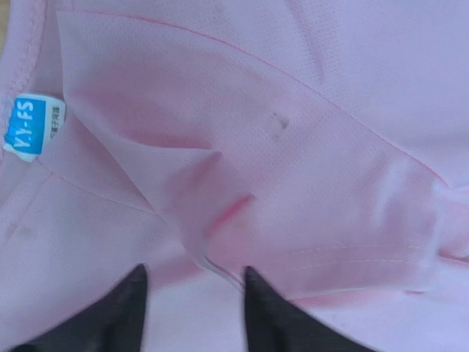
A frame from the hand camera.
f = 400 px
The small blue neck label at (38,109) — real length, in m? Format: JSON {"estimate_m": 0.026}
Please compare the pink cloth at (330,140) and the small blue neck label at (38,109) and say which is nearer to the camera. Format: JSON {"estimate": "small blue neck label"}
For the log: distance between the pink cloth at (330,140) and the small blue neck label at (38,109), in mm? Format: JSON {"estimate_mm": 126}
